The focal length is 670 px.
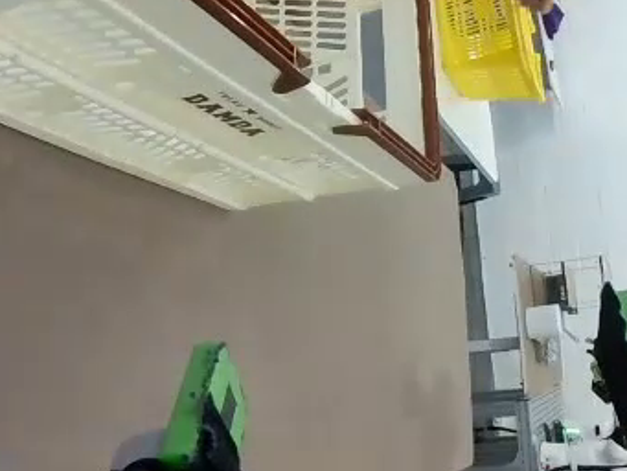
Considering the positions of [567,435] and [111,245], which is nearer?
[111,245]

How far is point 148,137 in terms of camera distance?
1.402 feet

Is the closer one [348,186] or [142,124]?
[142,124]

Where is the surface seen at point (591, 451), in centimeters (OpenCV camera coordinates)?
(115.2, 94.5, 257.0)

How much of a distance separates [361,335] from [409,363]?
171 millimetres

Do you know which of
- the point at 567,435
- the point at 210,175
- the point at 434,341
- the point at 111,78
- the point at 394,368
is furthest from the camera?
the point at 567,435

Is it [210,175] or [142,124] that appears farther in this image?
[210,175]

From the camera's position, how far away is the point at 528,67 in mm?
1404

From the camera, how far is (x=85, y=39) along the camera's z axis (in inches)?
11.69

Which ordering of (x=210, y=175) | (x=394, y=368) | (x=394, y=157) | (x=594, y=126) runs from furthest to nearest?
(x=594, y=126)
(x=394, y=368)
(x=210, y=175)
(x=394, y=157)

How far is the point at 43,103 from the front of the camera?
0.37 meters

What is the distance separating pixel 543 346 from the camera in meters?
2.78

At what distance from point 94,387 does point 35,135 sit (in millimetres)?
178

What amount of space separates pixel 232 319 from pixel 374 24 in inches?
11.86

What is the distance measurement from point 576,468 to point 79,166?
2.65m

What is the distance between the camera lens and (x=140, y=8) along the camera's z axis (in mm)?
270

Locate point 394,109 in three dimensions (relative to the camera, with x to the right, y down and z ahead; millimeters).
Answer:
(69, -108, 564)

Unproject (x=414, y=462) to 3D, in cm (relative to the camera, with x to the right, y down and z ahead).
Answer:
(14.7, 34.9, 97.1)

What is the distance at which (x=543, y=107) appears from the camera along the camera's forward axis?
454.8 cm

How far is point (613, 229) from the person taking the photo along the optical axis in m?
4.18

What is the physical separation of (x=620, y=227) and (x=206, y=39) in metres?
4.39

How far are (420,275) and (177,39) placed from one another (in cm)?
84.1

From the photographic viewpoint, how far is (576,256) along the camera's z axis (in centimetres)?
431.0
